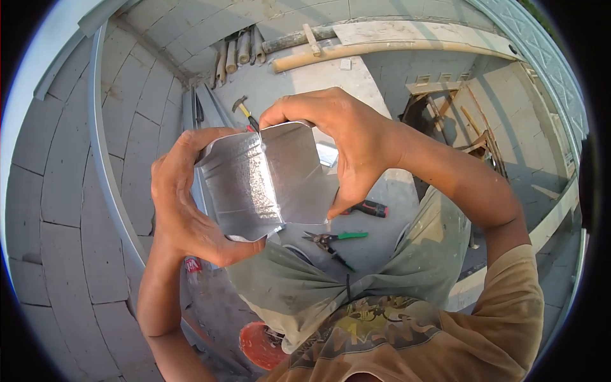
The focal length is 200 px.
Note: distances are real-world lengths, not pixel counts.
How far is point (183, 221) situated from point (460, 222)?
1.372ft

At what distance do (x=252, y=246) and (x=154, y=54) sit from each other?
1318mm

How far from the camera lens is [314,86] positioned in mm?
821

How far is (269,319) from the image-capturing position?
34.3 centimetres

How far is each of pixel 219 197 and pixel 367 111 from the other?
16.6 cm

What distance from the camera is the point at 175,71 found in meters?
0.95

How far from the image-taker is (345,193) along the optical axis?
0.16m

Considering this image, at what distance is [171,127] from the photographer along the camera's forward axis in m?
0.93

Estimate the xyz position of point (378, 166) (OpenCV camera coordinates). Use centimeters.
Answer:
(6.9, -1.6, 15.3)

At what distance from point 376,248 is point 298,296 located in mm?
404

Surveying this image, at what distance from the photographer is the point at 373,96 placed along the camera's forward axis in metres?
0.77

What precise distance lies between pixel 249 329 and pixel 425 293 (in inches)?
24.86

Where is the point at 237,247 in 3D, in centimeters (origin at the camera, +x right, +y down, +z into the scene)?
(-4.8, 5.0, 14.7)

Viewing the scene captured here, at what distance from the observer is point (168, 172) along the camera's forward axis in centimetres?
10.9

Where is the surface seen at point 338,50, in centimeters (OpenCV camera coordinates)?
(21.3, -68.2, 80.0)

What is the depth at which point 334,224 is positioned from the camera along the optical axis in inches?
27.68

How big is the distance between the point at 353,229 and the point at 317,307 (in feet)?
1.24

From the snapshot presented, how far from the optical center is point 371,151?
13.9 centimetres
